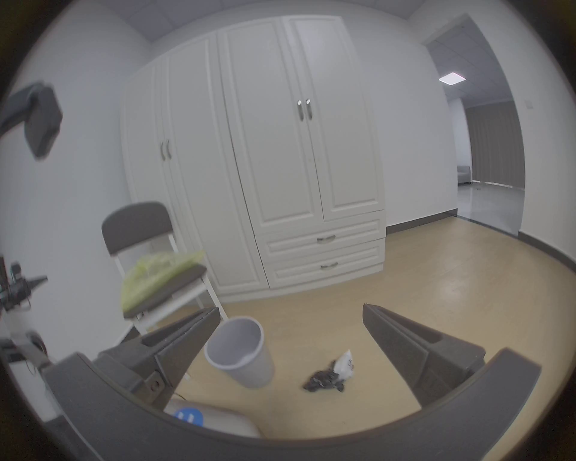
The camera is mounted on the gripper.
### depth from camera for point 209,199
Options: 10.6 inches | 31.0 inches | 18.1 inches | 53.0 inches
31.0 inches

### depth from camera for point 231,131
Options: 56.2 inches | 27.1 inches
27.1 inches

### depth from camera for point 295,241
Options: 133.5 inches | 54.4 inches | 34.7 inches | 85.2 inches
34.7 inches

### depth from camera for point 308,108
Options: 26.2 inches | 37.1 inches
26.2 inches

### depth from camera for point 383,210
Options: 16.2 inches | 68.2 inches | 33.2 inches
33.2 inches

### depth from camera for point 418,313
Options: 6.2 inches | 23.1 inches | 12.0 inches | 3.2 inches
23.1 inches

